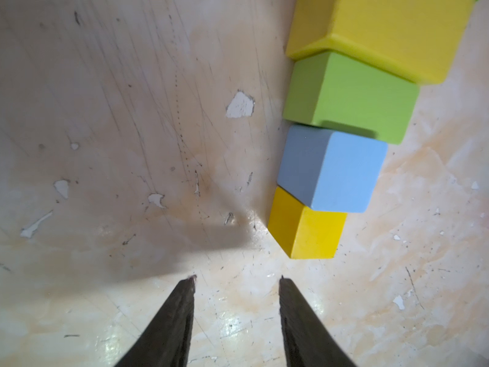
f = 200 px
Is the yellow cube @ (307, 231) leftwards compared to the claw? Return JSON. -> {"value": false}
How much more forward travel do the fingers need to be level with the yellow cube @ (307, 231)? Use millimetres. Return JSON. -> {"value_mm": 8}
